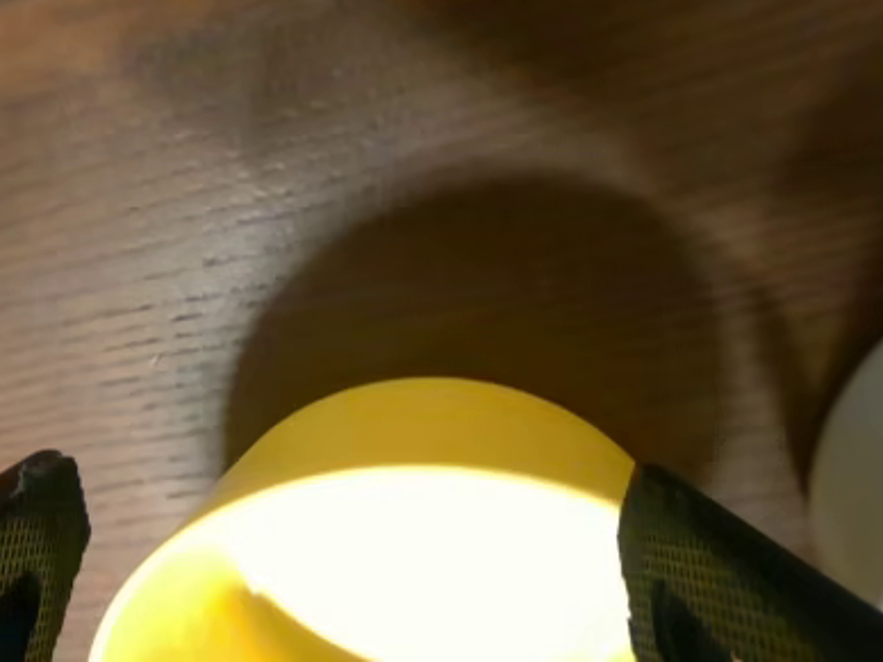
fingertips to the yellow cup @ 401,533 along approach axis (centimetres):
4.6
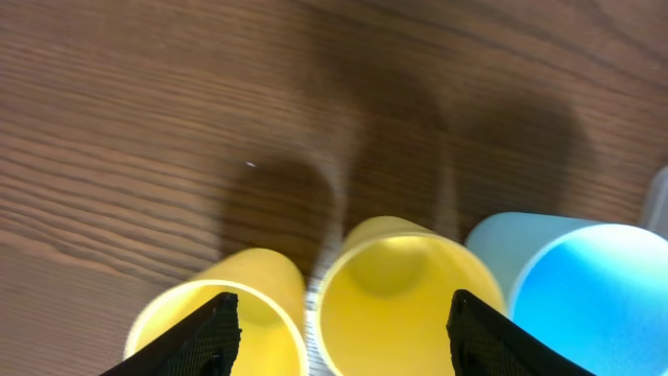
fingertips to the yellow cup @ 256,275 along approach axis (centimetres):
5.5
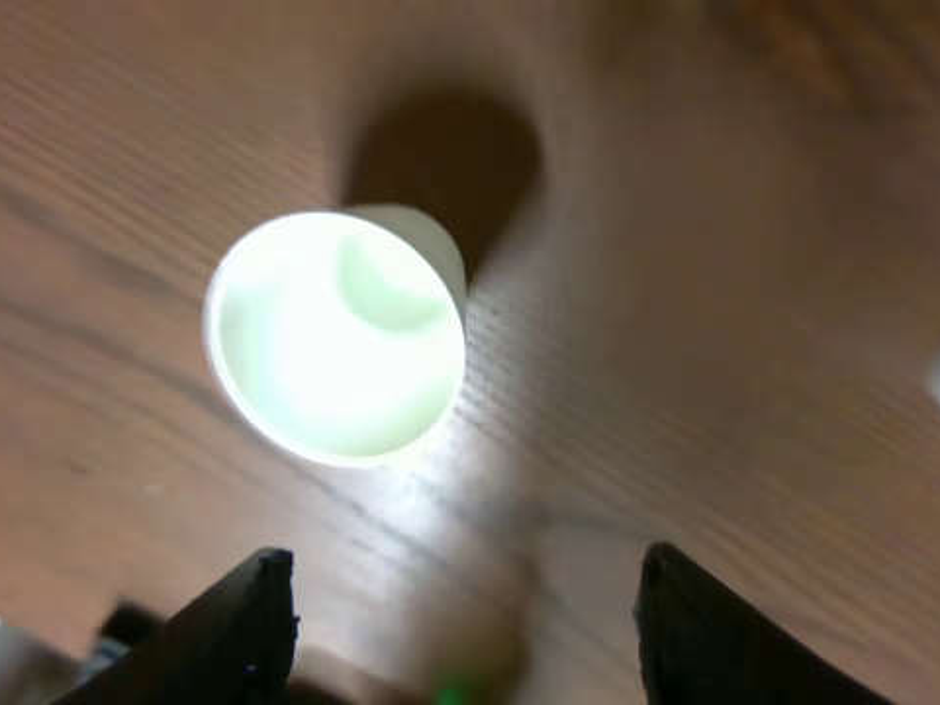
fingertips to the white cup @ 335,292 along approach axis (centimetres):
18.1
